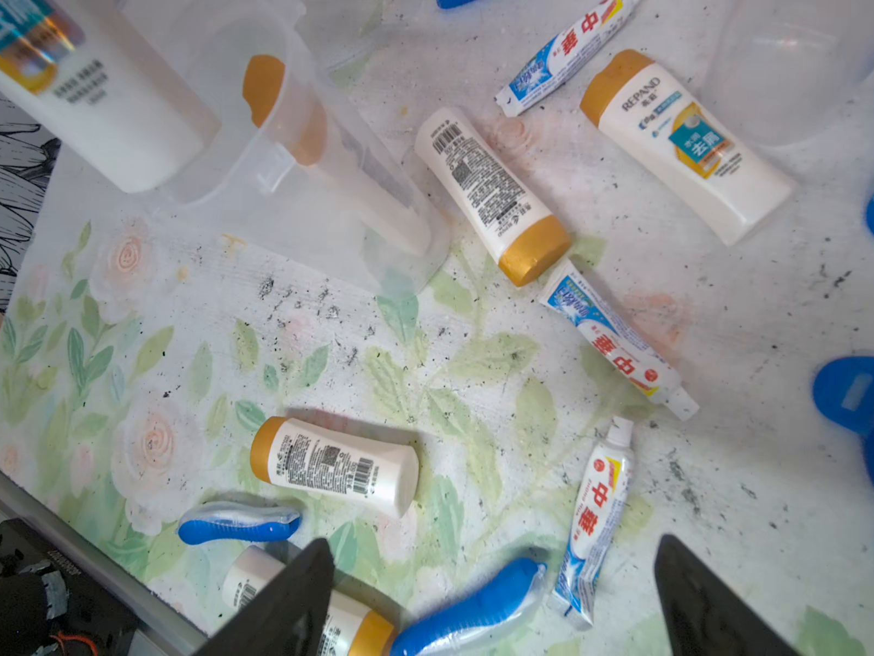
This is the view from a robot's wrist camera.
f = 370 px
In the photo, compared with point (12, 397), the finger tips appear lower.
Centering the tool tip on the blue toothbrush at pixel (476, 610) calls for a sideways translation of 1.0 centimeters to the left.
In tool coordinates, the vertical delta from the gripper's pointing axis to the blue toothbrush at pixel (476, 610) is 12.6 centimeters down.
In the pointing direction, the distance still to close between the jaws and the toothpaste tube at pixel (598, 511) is 7.1 centimeters.
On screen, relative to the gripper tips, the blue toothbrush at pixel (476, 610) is lower.
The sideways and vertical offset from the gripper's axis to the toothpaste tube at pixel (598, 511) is 5.4 centimeters to the right and 7.0 centimeters down.
